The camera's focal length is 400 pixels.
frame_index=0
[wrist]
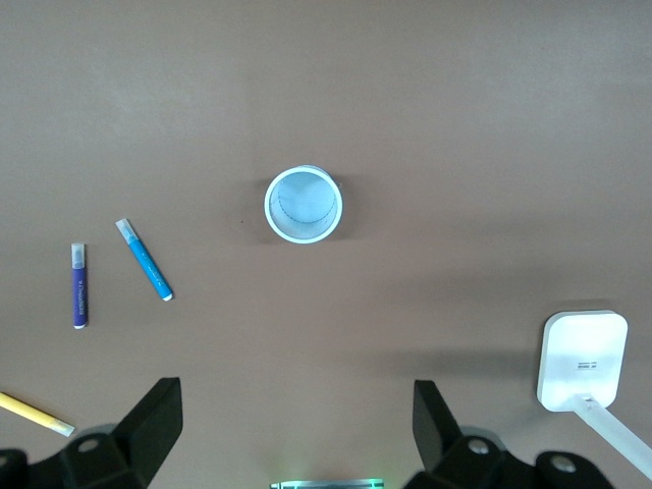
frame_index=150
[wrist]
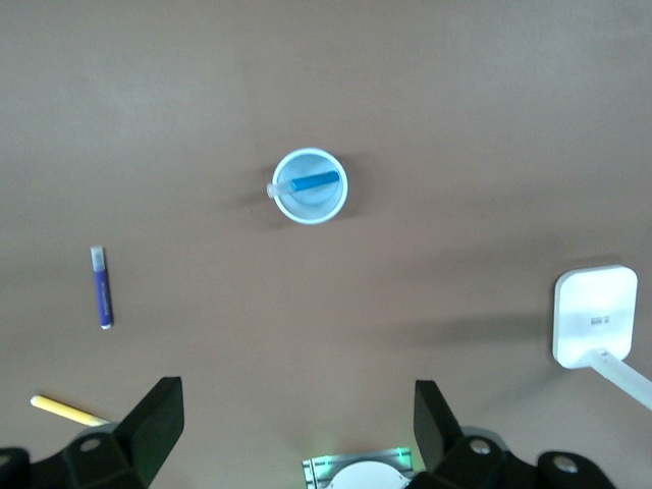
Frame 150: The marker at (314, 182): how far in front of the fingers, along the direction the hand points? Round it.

about 36 centimetres

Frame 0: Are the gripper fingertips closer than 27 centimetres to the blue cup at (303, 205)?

no

